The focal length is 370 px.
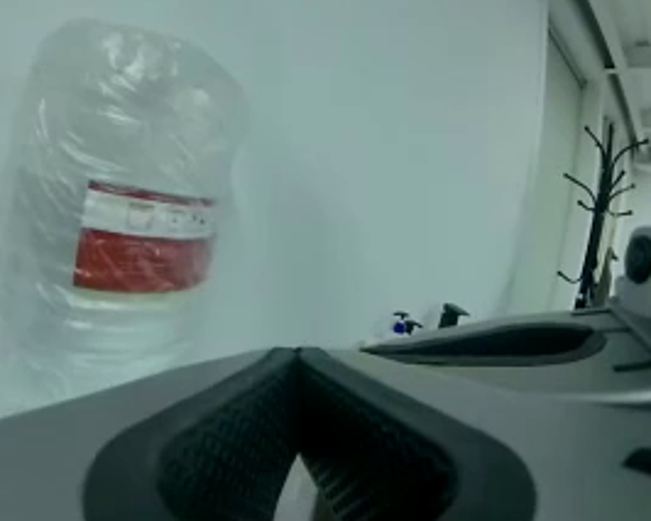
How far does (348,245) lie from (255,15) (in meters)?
0.55

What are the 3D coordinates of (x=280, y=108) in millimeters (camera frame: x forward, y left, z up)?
(664, 86, 291)

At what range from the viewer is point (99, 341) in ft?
1.04

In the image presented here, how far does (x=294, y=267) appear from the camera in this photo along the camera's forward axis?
79.3 cm

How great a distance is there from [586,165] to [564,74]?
2.917 ft

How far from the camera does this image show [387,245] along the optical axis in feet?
3.25

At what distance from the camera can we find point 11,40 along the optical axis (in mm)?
344

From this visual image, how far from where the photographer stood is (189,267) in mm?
379

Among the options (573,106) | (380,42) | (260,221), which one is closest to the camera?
(260,221)

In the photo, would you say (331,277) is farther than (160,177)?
Yes

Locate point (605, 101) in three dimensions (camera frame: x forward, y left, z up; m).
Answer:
(2.919, -2.761, 1.396)

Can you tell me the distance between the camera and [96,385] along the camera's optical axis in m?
0.33

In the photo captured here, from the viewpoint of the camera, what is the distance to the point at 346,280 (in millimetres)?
911

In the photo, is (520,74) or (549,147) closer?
(520,74)

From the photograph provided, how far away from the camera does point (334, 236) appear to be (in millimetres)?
847

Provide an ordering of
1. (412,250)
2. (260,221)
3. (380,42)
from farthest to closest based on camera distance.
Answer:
1. (412,250)
2. (380,42)
3. (260,221)

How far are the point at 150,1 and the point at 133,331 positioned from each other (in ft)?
1.64

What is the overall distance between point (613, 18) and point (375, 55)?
2.70 metres

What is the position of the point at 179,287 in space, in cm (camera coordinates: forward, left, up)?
(37.2, 15.0, -3.2)

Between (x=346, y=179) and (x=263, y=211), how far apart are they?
0.23 m

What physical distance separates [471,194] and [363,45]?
0.70m

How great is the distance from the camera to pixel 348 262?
904 mm
